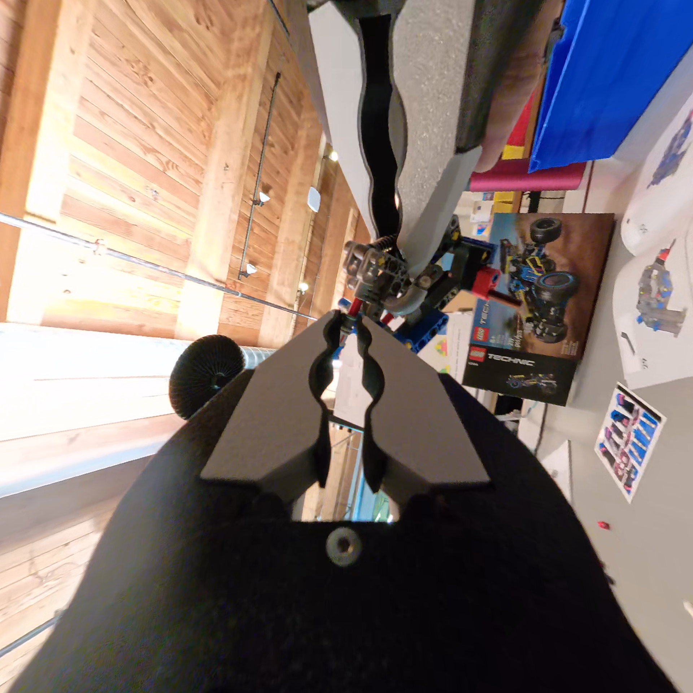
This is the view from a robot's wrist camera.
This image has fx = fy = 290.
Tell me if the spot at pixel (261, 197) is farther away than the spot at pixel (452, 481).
Yes.
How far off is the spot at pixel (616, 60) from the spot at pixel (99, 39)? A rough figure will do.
The distance is about 3.1 meters.
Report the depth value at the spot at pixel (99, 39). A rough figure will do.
Depth: 1.9 meters.
